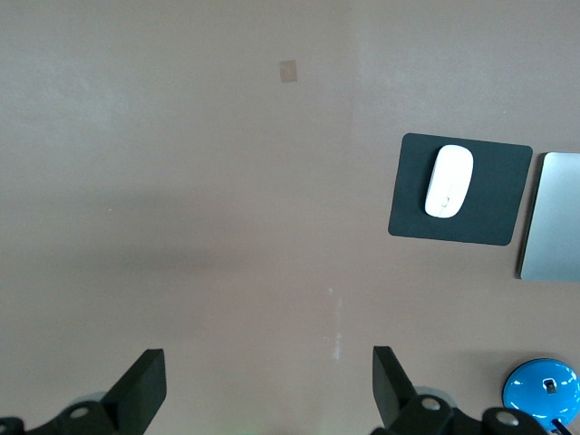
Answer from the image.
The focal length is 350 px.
In the actual world, the surface at (158, 267) is how far from the surface at (158, 55)? Answer: The 3D distance between the surface at (158, 267) and the surface at (158, 55) comes to 12.7 inches.
If I'm looking through this camera, how far away is the surface at (202, 219)? Answer: The surface at (202, 219) lies at roughly 21.9 inches from the camera.
Taking depth into account, what's the distance between the surface at (49, 66) and the surface at (202, 219)? Answer: Measured point to point, the surface at (49, 66) and the surface at (202, 219) are 12.0 inches apart.
Quick one: the surface at (79, 318) nearer the lens than the surface at (158, 55)? Answer: No.
Could you work out the distance between the surface at (531, 115) and the surface at (467, 153)? Answer: Taking depth into account, the surface at (531, 115) and the surface at (467, 153) are 4.7 inches apart.
Taking 10 inches as the threshold, is the surface at (49, 66) beyond it from the camera? Answer: Yes.
